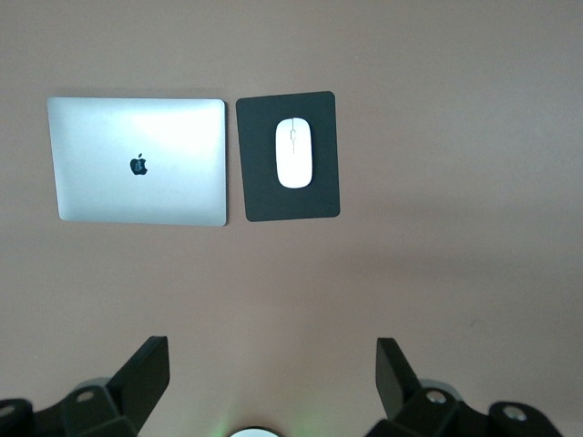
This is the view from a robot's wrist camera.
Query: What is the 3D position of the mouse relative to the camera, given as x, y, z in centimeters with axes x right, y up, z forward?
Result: (-0.3, 14.7, 57.6)
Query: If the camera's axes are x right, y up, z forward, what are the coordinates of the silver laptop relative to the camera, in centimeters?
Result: (-27.0, 10.8, 60.4)
